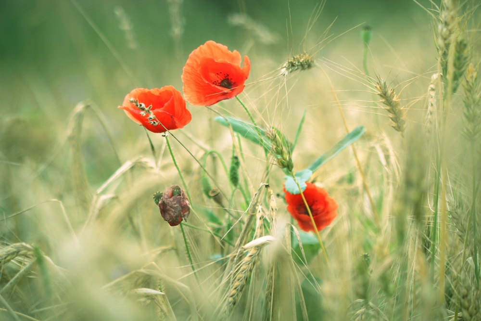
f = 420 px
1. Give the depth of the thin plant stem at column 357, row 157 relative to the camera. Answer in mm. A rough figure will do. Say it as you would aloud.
Four hundred ninety-two millimetres
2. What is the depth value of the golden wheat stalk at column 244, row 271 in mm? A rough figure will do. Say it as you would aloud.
Three hundred fifty-four millimetres
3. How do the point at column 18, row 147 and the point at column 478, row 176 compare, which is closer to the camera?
The point at column 478, row 176
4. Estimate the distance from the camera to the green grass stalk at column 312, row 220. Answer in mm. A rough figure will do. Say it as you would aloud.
Three hundred eighty-seven millimetres
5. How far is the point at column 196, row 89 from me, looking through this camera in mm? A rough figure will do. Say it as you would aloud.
Four hundred twenty millimetres
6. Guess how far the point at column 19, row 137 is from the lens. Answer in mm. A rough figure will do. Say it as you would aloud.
Seven hundred two millimetres
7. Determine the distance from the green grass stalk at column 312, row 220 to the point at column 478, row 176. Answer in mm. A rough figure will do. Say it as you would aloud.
One hundred forty-seven millimetres
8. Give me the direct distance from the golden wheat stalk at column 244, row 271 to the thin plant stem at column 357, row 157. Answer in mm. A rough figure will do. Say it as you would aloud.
Two hundred fourteen millimetres
